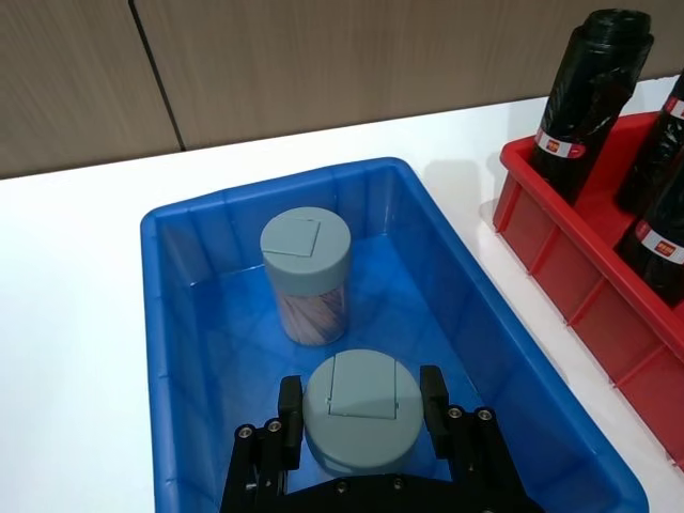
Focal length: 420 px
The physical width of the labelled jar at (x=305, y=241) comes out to 4.0 cm.
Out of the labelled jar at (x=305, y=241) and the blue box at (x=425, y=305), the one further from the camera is the blue box.
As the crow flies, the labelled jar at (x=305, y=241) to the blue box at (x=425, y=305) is 11.2 cm.
